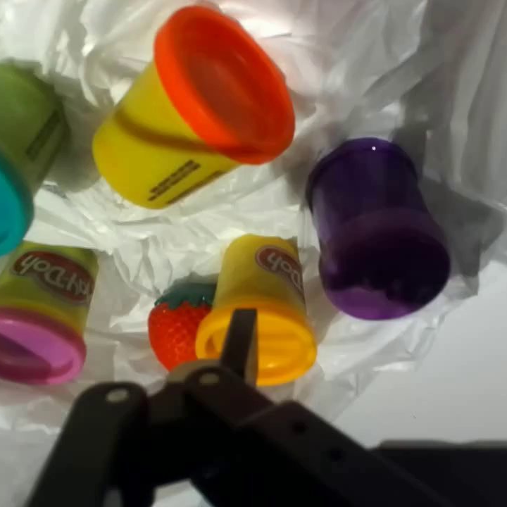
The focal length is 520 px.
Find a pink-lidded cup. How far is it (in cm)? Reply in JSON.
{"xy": [20, 345], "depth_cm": 21.1}
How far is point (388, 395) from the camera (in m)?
0.361
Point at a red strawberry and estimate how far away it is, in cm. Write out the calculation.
Pixel: (175, 334)
Opposite edges: (163, 366), (190, 278)
Size in pixels = sqrt((190 - 163)^2 + (366 - 278)^2) = 92 px
Real size ≈ 4.2 cm
Distance = focal length * real size / size in pixels = 520 * 4.2 / 92 = 23.7 cm
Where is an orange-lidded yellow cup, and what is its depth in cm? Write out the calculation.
Pixel: (157, 141)
Opposite edges: (149, 209), (253, 39)
Size in pixels = sqrt((253 - 149)^2 + (209 - 39)^2) = 199 px
Real size ≈ 6.4 cm
Distance = focal length * real size / size in pixels = 520 * 6.4 / 199 = 16.7 cm
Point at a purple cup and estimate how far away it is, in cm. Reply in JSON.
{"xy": [376, 225], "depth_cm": 16.3}
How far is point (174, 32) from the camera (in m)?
0.140
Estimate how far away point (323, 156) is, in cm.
19.8
